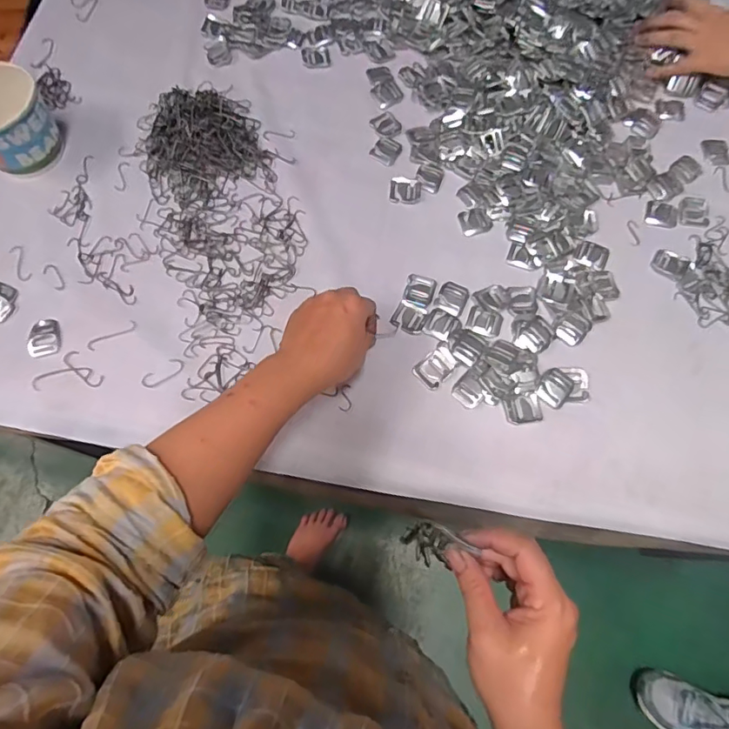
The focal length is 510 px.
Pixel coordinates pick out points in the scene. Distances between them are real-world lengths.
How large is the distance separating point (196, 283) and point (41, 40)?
0.40 metres

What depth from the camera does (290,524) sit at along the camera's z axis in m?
1.19

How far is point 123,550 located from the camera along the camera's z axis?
0.992 ft

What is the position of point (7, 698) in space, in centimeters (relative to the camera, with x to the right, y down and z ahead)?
(-13.7, 12.8, 19.5)

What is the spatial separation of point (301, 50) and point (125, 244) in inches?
13.02

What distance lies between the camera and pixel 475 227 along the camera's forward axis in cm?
56.3

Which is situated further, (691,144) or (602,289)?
(691,144)

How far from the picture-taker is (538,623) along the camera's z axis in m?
0.30

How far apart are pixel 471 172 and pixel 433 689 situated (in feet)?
1.66

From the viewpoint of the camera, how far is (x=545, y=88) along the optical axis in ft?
1.92

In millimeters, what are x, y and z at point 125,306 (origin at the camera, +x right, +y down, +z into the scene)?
(-244, -59, 519)

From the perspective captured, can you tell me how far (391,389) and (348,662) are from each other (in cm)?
24.5

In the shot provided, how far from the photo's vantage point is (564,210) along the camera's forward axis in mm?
562

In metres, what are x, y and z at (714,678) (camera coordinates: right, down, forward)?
(0.770, 0.690, 1.119)

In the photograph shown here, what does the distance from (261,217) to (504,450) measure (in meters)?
0.36

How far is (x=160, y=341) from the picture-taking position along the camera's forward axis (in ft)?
1.66

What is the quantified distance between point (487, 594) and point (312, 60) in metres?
0.63

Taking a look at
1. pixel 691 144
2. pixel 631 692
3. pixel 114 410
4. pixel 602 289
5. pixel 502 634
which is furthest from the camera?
pixel 631 692

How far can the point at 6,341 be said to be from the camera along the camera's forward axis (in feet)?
1.66

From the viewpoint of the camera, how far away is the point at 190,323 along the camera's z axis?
1.694 ft

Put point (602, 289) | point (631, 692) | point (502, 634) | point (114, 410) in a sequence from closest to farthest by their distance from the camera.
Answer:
point (502, 634) < point (114, 410) < point (602, 289) < point (631, 692)

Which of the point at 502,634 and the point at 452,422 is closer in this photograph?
the point at 502,634
